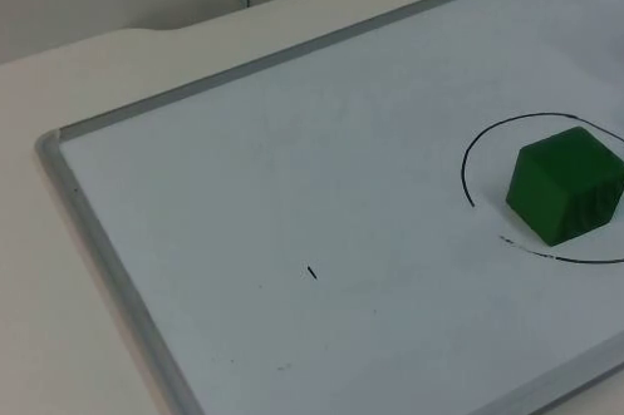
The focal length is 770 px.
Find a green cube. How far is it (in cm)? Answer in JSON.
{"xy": [568, 184], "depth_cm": 47.7}
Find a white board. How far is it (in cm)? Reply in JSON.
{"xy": [338, 381], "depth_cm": 45.2}
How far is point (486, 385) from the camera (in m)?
0.45
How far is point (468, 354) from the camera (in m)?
0.46
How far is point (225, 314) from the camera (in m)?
0.49
